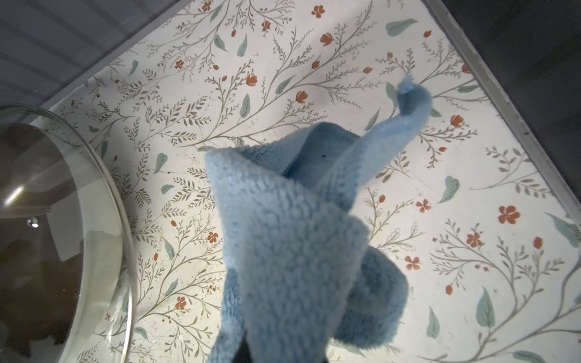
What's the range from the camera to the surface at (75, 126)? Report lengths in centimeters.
35.8 centimeters
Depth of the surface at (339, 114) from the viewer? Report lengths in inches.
9.5 inches
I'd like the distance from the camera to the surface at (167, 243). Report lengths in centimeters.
28.2 centimeters
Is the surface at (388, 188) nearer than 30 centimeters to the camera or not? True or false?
True
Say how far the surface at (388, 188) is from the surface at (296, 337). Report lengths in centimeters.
19.5 centimeters
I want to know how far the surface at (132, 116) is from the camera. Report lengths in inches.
12.8 inches
